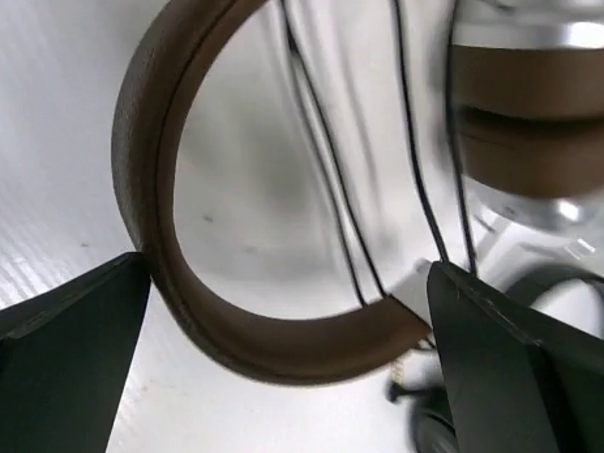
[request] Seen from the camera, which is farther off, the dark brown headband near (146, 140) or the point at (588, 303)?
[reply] The point at (588, 303)
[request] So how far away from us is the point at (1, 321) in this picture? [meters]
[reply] Roughly 0.095 meters
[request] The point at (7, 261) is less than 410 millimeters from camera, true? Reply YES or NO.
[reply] YES
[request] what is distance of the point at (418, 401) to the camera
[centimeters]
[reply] Roughly 32.0 centimeters
